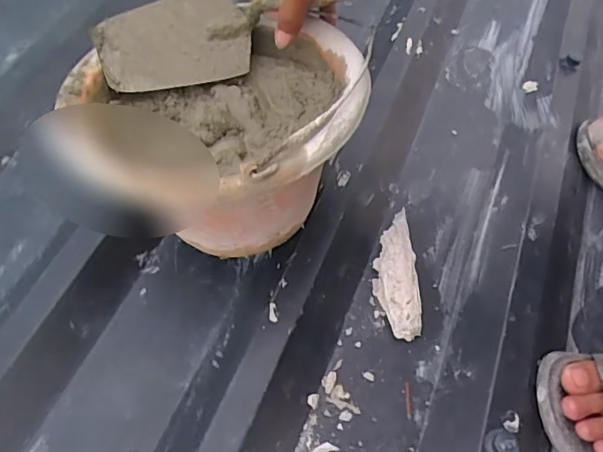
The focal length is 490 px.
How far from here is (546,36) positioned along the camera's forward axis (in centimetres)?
70.0

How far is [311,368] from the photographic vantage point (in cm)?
46.6

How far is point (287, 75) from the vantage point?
0.471m

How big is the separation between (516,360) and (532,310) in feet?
0.174

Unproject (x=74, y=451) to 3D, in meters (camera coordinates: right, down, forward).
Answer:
(-0.196, 0.195, 0.439)

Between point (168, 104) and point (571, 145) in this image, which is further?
point (571, 145)

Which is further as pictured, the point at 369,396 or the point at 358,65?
the point at 369,396

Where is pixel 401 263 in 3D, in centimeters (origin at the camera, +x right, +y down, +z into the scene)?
(10.0, 3.7, 48.6)

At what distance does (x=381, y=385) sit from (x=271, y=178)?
241 millimetres

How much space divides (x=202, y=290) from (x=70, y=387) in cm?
14.4

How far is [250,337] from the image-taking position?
0.460m

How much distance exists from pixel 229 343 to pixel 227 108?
0.720 feet

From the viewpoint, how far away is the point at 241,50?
0.462 meters

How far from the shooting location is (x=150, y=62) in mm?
453

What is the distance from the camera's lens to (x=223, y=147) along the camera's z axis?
1.436 ft

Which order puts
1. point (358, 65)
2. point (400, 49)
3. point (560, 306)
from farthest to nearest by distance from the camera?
point (400, 49), point (560, 306), point (358, 65)

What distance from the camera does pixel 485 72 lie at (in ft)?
2.196

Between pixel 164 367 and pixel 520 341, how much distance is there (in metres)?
0.338

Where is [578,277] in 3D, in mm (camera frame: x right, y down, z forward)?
(301, 56, 522)

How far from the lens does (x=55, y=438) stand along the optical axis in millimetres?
442

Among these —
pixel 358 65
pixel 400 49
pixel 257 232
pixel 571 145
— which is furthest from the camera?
pixel 400 49

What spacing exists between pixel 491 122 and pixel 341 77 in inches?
11.33

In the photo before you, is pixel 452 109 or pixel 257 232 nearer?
pixel 257 232
